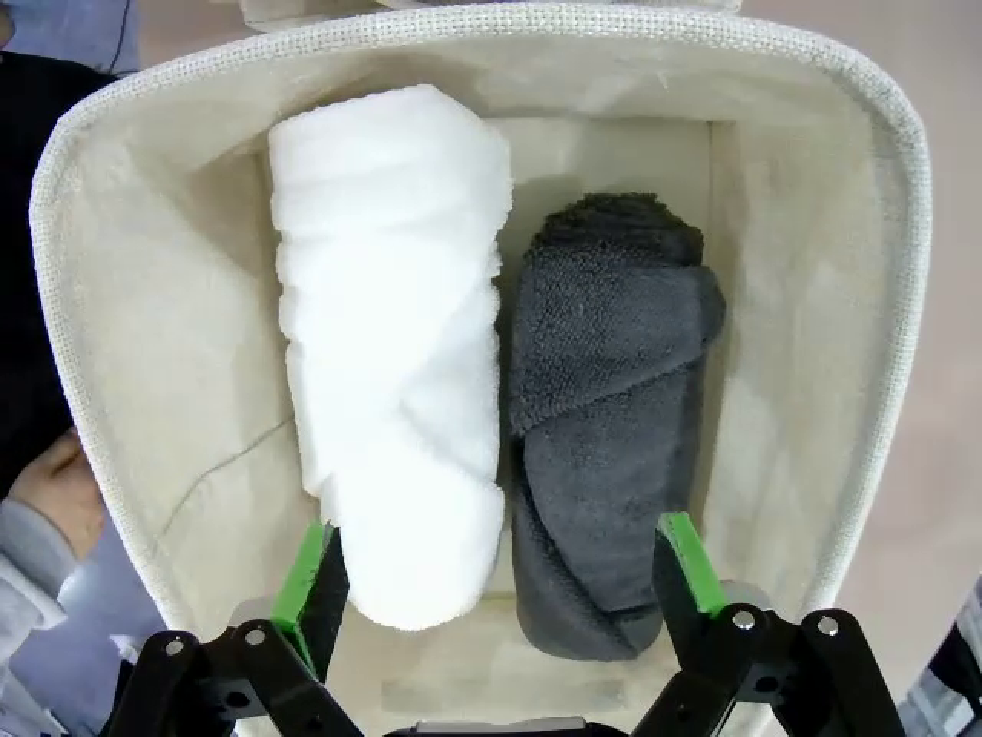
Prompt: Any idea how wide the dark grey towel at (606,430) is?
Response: 3.0 in.

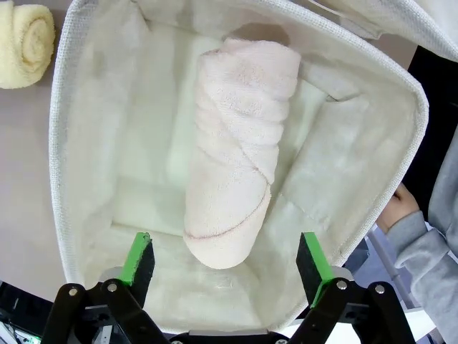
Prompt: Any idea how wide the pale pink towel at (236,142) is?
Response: 2.6 in.

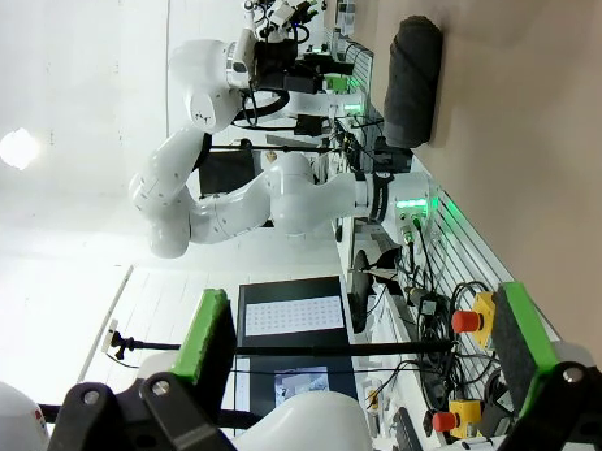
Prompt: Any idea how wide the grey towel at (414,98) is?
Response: 3.2 in.

